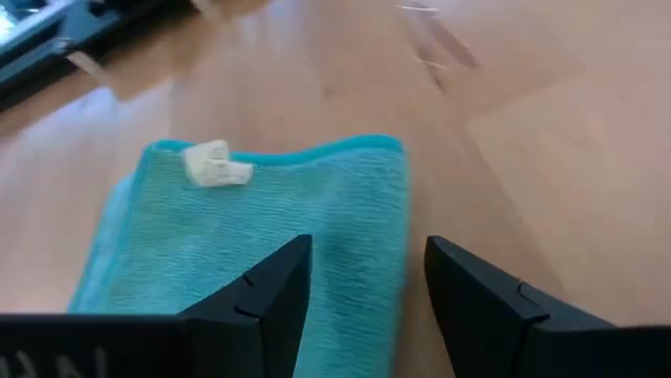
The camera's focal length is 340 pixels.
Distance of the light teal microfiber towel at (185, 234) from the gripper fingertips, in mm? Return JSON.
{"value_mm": 84}
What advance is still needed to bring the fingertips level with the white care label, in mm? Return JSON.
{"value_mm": 43}
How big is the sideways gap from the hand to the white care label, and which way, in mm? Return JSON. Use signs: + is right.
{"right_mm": -64}
